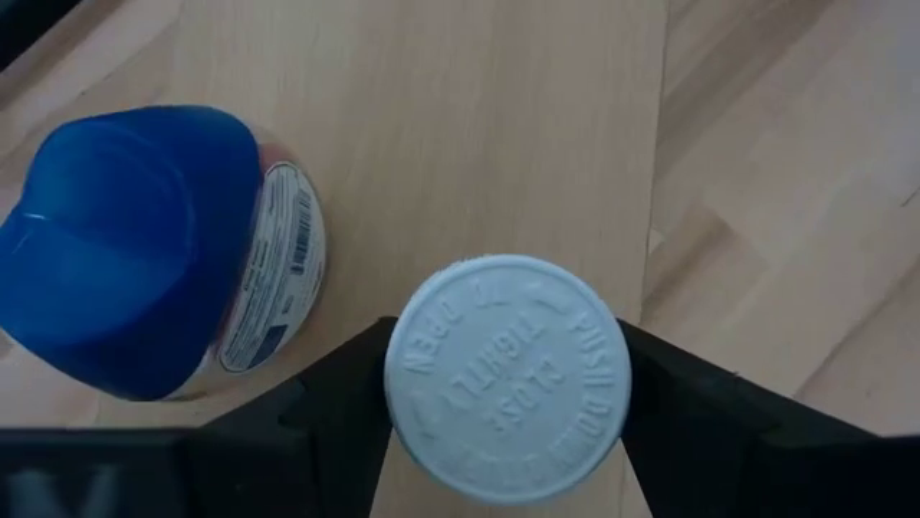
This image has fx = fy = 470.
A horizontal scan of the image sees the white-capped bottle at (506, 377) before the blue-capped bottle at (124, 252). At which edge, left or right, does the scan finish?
Left.
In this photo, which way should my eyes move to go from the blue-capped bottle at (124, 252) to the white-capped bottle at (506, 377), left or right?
Right.
